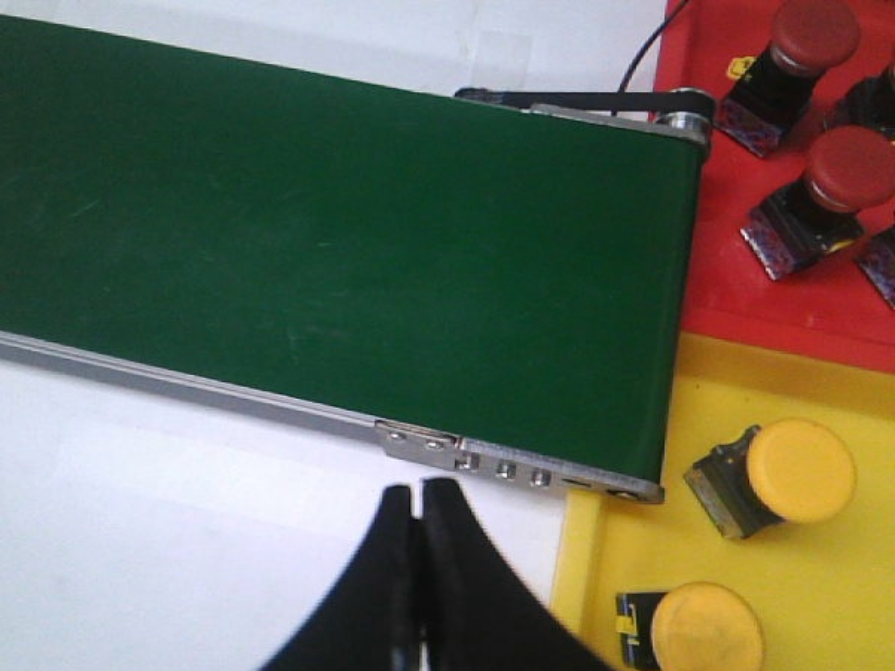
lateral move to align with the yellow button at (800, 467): right by 0.137 m
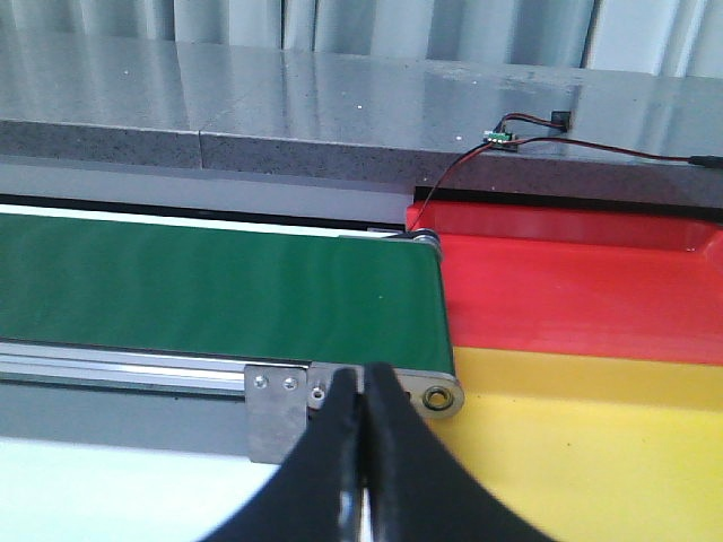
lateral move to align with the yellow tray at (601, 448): right by 0.141 m
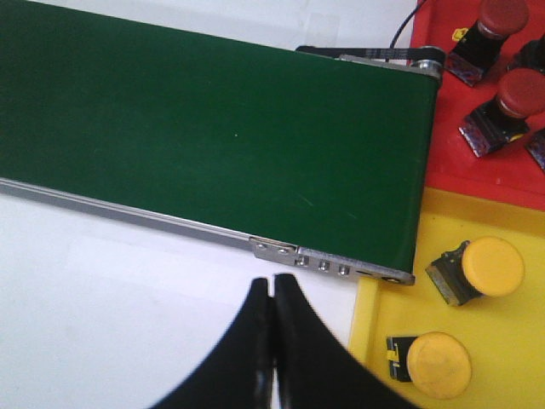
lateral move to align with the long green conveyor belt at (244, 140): left by 0.023 m
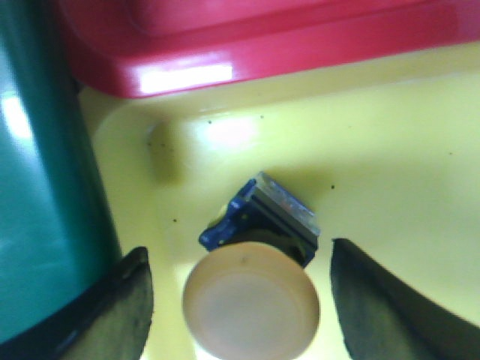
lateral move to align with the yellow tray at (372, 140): right by 0.054 m
